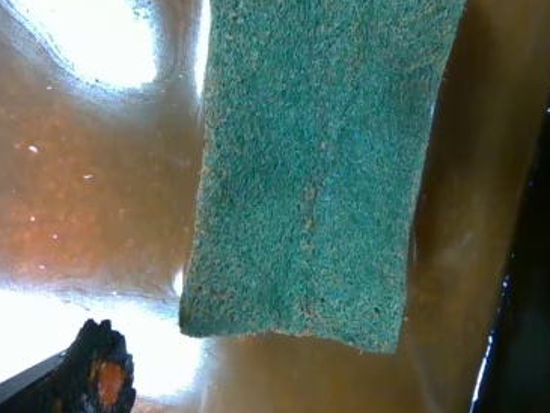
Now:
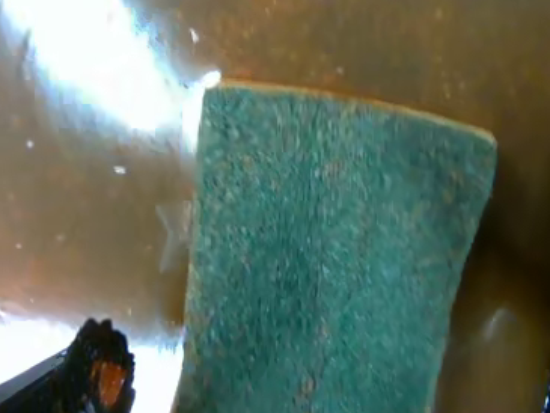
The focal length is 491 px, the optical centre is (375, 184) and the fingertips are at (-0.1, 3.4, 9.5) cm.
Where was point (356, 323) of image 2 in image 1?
[351, 133]
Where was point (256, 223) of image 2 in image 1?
[265, 35]
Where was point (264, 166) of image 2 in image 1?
out of view
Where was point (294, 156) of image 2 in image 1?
out of view
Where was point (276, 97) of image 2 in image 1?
out of view
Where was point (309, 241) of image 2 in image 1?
[310, 60]
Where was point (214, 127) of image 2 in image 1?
out of view
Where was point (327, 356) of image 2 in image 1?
[327, 167]
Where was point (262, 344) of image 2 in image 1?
[271, 147]
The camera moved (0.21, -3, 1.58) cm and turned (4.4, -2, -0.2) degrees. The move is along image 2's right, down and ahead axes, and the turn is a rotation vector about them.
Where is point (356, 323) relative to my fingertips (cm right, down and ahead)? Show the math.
In image 1: (351, 133)
Lens distortion: small
Without the rotation = (351, 133) rotated by (-4.4, 2, 0.2) degrees = (368, 171)
Shift in y = 171 − 323 = -152 px
Pixels from centre = 171 − 184 = -13 px
Depth = (focal length × move down − pixels from centre × move ahead) ÷ shift = (491 × (-3) − (-13) × 1.58) ÷ (-152) = (-1473 − (-20.54)) ÷ (-152) = -1452.46 ÷ (-152) = 9.6 cm
Right of the camera = (x − centre x) × depth ÷ focal length = (356 − 375) × 9.6 ÷ 491 = -0.4 cm
Down from the camera = (y − centre y) × depth ÷ focal length = (323 − 184) × 9.6 ÷ 491 = 2.7 cm
From the fingertips = (right, down, depth) − fingertips = (-0.4, 2.7, 9.6) − (-0.1, 3.4, 9.5) = (-0.3, -0.7, 0.1) cm
Would closing now pinch that exact spot? yes
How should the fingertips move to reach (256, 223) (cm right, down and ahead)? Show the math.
In image 1: (265, 35)
Lens distortion: small
Without the rotation = (265, 35) rotated by (-4.4, 2, 0.2) degrees = (285, 76)
Shift in y = 76 − 223 = -147 px
Pixels from centre = 76 − 184 = -108 px
Depth = (focal length × move down − pixels from centre × move ahead) ÷ shift = (491 × (-3) − (-108) × 1.58) ÷ (-147) = (-1473 − (-170.64)) ÷ (-147) = -1302.36 ÷ (-147) = 8.9 cm
Right of the camera = (x − centre x) × depth ÷ focal length = (256 − 375) × 8.9 ÷ 491 = -2.2 cm
Down from the camera = (y − centre y) × depth ÷ focal length = (223 − 184) × 8.9 ÷ 491 = 0.7 cm
From the fingertips = (right, down, depth) − fingertips = (-2.2, 0.7, 8.9) − (-0.1, 3.4, 9.5) = (-2.1, -2.7, -0.6) cm
Would closing now pinch that exact spot? no
